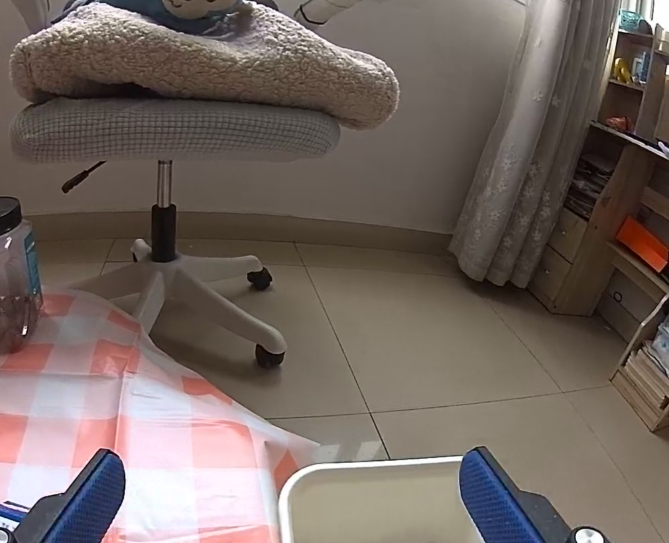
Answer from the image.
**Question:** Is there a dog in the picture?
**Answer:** No, there is no dog in view.

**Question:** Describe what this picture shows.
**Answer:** A gripper's two blue-padded fingers reach over a pale open container beside a checked cloth, with a swivel chair, a curtain and wooden shelves in the room beyond.

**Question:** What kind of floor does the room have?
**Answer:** The room has a floor of beige tiles.

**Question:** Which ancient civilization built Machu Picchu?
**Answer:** The Inca

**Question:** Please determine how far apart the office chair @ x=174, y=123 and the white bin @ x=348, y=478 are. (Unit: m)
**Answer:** approx 0.431 m

